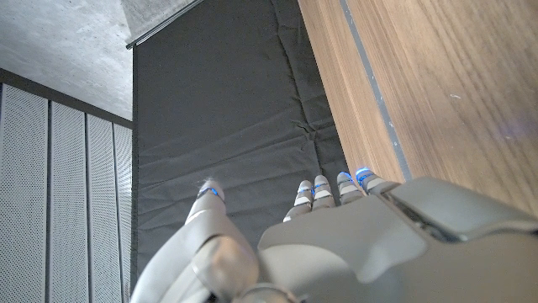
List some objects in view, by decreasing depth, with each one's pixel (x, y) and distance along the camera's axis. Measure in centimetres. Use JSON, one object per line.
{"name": "perforated metal panel", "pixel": [123, 135], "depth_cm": 170.6}
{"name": "perforated metal panel", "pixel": [104, 251], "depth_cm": 133.4}
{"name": "perforated metal panel", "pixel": [68, 282], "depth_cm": 111.3}
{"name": "black fabric curtain", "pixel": [230, 93], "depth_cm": 75.2}
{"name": "brown wooden panel", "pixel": [365, 140], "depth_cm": 32.8}

